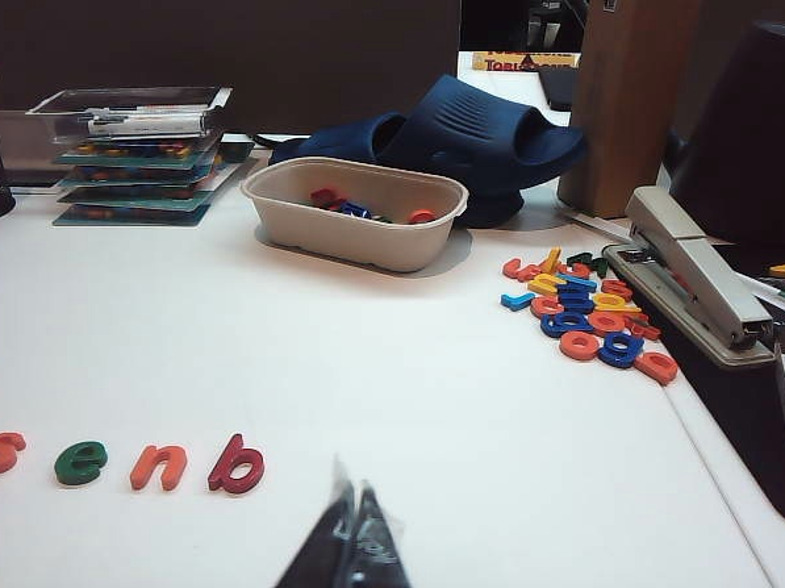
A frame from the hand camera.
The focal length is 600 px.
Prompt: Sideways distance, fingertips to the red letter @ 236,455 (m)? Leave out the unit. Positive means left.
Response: +0.082

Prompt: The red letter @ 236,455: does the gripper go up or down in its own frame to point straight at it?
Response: down

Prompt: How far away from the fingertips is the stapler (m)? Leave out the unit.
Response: 0.381

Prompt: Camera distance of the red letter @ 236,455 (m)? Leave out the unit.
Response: 0.300

